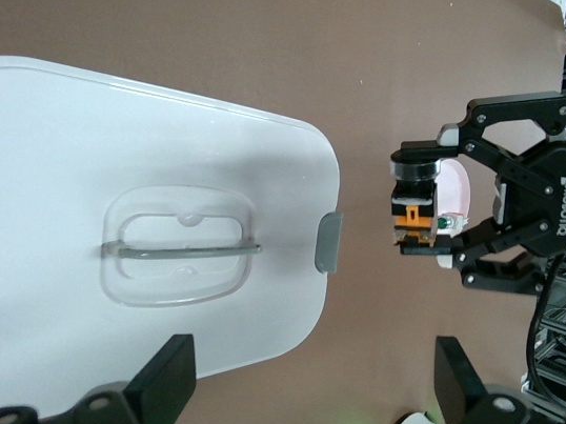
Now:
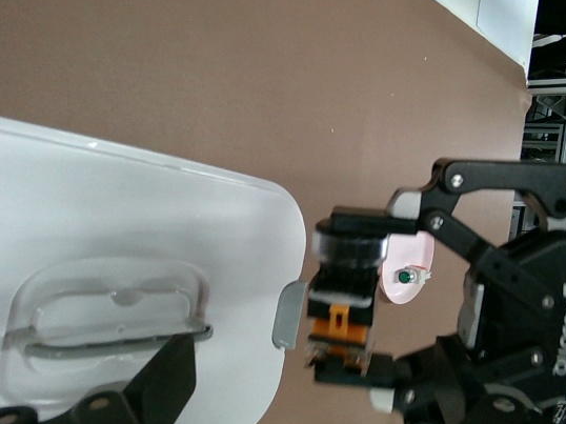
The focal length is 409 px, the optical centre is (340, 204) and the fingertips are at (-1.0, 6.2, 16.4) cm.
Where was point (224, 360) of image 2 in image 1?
[275, 279]
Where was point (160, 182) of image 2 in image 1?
[211, 121]
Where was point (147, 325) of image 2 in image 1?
[208, 243]
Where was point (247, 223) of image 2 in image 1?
[288, 158]
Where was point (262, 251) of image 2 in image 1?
[302, 185]
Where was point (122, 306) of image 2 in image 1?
[187, 227]
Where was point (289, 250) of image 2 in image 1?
[326, 185]
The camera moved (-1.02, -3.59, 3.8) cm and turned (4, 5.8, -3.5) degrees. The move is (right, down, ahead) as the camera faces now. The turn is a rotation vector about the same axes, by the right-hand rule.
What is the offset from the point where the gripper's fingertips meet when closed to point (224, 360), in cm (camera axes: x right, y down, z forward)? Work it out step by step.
Same point in image 1: (275, 279)
Lens distortion: small
Without the rotation = (275, 279) rotated by (-4, -5.8, 3.5) degrees = (225, 305)
Parallax in y = 305 - 360 = -55 px
Pixels from centre = 305 - 204 = 101 px
Depth = (focal length * move down - pixels from centre * move ahead) / parallax = (409 * (-3.59) - 101 * 3.8) / (-55) = (-1468.31 - 383.8) / (-55) = -1852.11 / (-55) = 33.7 cm
Right of the camera = (x - centre x) * depth / focal length = (224 - 340) * 33.7 / 409 = -9.6 cm
Down from the camera = (y - centre y) * depth / focal length = (360 - 204) * 33.7 / 409 = 12.9 cm
Offset = (right, down, depth) - fingertips = (-9.6, 12.9, 33.7) - (-1.0, 6.2, 16.4) = (-8.6, 6.7, 17.3) cm
Between the fingers? no
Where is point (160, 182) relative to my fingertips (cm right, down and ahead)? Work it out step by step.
Same point in image 1: (211, 121)
Lens distortion: small
Without the rotation = (211, 121) rotated by (-4, -5.8, 3.5) degrees = (170, 139)
Parallax in y = 139 - 182 = -43 px
Pixels from centre = 139 - 204 = -65 px
Depth = (focal length * move down - pixels from centre * move ahead) / parallax = (409 * (-3.59) - (-65) * 3.8) / (-43) = (-1468.31 - (-247)) / (-43) = -1221.31 / (-43) = 28.4 cm
Right of the camera = (x - centre x) * depth / focal length = (160 - 340) * 28.4 / 409 = -12.5 cm
Down from the camera = (y - centre y) * depth / focal length = (182 - 204) * 28.4 / 409 = -1.5 cm
Offset = (right, down, depth) - fingertips = (-12.5, -1.5, 28.4) - (-1.0, 6.2, 16.4) = (-11.5, -7.7, 12.0) cm
Between the fingers? no
